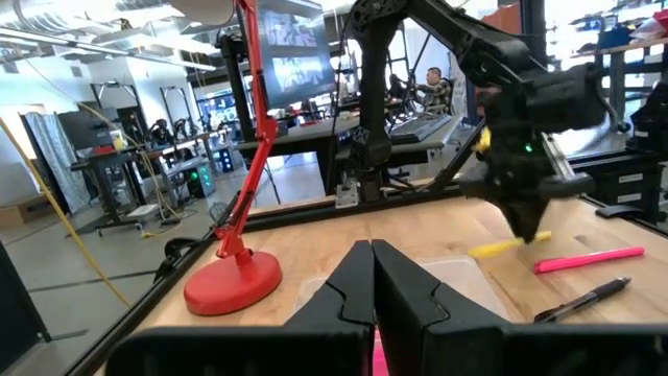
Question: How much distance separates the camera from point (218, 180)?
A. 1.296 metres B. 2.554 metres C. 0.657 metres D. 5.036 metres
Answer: D

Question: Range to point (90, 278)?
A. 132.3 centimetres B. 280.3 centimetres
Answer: B

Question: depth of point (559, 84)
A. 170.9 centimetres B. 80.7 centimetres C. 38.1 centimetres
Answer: C

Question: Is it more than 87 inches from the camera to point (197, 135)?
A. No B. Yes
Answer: B

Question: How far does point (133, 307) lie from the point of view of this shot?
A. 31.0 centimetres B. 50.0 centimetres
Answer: B

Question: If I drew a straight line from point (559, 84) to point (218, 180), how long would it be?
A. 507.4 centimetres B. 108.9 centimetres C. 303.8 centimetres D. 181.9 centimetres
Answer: A

